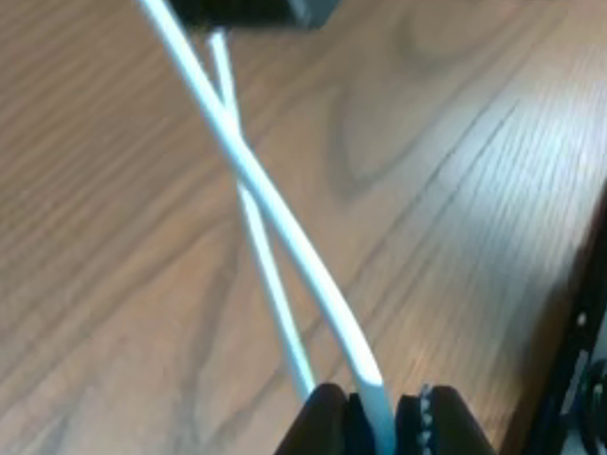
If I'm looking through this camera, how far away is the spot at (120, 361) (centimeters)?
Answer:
27.2 cm
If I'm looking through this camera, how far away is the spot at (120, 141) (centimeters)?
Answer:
28.9 cm
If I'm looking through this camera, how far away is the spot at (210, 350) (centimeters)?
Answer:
29.5 cm
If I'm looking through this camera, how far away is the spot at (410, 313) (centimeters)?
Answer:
36.9 cm
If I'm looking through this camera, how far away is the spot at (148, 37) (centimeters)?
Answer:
30.5 cm
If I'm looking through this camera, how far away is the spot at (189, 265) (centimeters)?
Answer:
29.7 cm
